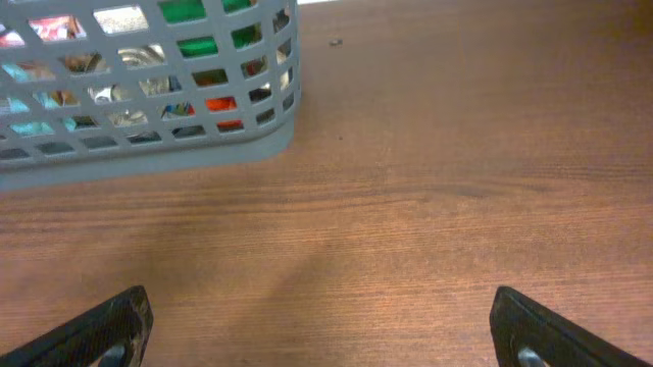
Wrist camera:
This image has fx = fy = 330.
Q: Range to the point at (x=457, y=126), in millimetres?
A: 313
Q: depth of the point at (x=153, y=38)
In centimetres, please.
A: 20
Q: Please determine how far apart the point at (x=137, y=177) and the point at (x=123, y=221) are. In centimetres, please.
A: 5
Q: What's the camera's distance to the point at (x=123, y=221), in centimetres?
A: 27
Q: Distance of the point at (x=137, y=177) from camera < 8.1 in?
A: Nope
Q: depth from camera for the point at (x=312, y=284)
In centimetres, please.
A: 22
